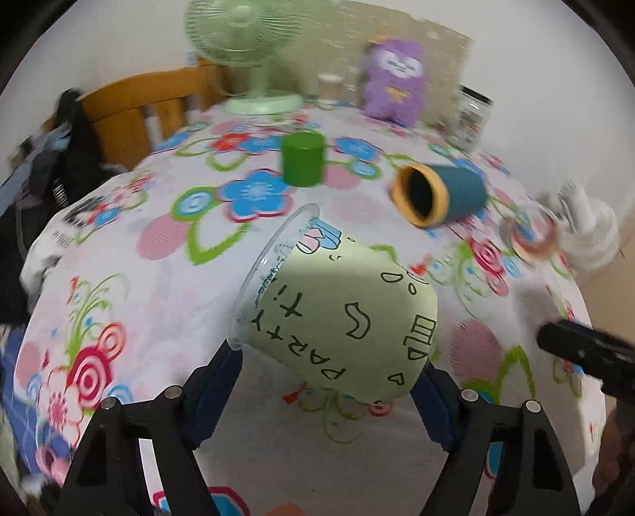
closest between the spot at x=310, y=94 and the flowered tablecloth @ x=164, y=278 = the flowered tablecloth @ x=164, y=278
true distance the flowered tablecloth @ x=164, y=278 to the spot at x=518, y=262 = 37.5 cm
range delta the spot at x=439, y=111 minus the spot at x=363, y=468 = 39.2 cm
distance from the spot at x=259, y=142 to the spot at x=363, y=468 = 38.9 cm
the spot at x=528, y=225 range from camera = 29.5 cm
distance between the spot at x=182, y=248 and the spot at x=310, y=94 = 52.8 cm
